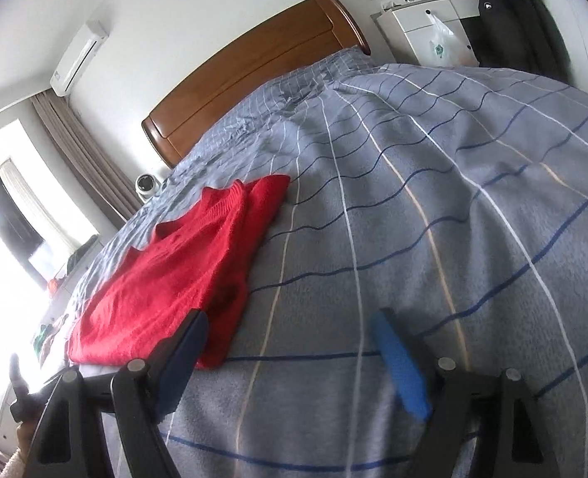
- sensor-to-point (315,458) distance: 70 millimetres
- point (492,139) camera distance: 135 millimetres
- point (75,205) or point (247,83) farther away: Point (75,205)
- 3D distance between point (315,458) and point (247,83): 1844 millimetres
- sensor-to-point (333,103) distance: 474 millimetres
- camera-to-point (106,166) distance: 2016 millimetres
